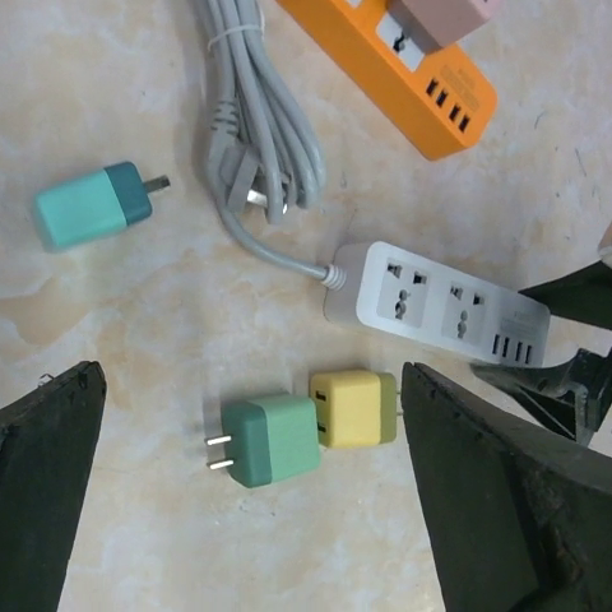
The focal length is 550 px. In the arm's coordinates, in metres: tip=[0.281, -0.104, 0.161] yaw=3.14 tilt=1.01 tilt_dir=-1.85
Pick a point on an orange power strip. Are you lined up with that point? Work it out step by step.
Orange power strip: at (423, 83)
Spot straight below the gripper: (140, 365)
Offset right in the image ≈ 0.155 m
Offset up in the image ≈ 0.163 m
Image right, in the arm's axes = (cos(yaw), sin(yaw)) = (cos(3.14), sin(3.14)) = (-1.000, 0.002)
Image up, in the arm's axes = (-sin(yaw), cos(yaw)) = (-0.002, -1.000)
Move = offset right × image right + offset up × image up = 0.155 × (-1.000, 0.002) + 0.163 × (-0.002, -1.000) = (-0.155, -0.163) m
Goal = tip + move = (0.281, -0.104) + (-0.155, -0.163) = (0.126, -0.267) m
Distance to move = √((-0.155)² + (-0.163)²) = 0.225 m
Lined up (within 0.02 m)? 0.225 ≥ 0.02, so no
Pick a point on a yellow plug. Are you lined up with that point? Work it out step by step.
Yellow plug: at (352, 394)
Spot straight below the gripper: (140, 365)
Offset right in the image ≈ 0.114 m
Offset up in the image ≈ -0.016 m
Image right, in the arm's axes = (cos(yaw), sin(yaw)) = (cos(3.14), sin(3.14)) = (-1.000, 0.002)
Image up, in the arm's axes = (-sin(yaw), cos(yaw)) = (-0.002, -1.000)
Move = offset right × image right + offset up × image up = 0.114 × (-1.000, 0.002) + (-0.016) × (-0.002, -1.000) = (-0.114, 0.016) m
Goal = tip + move = (0.281, -0.104) + (-0.114, 0.016) = (0.167, -0.088) m
Distance to move = √((-0.114)² + 0.016²) = 0.115 m
Lined up (within 0.02 m)? 0.115 ≥ 0.02, so no
